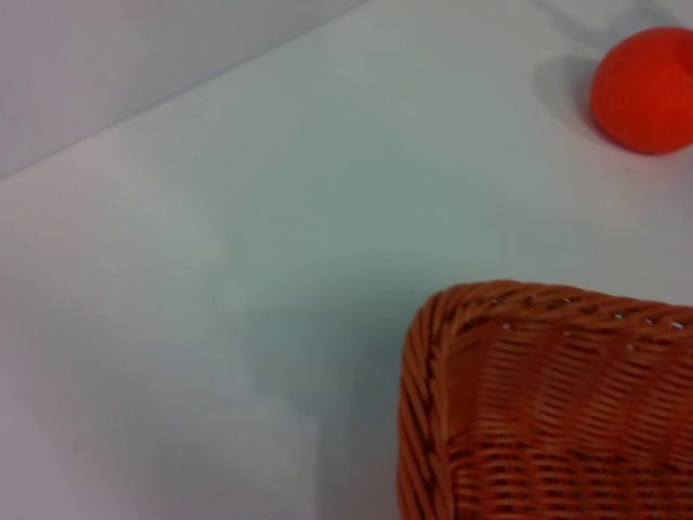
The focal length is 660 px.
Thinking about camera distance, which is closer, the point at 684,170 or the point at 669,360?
the point at 669,360

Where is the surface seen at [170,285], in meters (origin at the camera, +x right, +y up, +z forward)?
(-0.080, -0.011, 0.312)

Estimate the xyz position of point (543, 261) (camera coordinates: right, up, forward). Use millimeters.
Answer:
(111, 1, 362)

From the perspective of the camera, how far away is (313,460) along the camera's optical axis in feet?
0.913

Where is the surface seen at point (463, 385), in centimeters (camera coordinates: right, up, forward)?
(5.3, -5.2, 28.2)

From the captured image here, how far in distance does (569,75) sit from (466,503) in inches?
12.33

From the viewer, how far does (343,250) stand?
34.2cm

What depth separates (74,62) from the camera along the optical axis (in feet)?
1.010

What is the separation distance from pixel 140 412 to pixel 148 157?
14.2cm

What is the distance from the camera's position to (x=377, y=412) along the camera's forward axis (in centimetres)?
29.6

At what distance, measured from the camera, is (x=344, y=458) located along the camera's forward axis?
0.923 ft

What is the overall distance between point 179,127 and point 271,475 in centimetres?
19.9

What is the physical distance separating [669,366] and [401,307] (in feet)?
0.394

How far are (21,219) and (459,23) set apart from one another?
0.318m

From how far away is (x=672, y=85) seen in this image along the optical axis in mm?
384

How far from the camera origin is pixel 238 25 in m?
0.376

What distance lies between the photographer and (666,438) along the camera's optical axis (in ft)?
0.986

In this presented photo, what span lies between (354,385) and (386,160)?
0.468 feet

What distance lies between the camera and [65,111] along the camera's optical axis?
0.328m

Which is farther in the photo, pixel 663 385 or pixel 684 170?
pixel 684 170
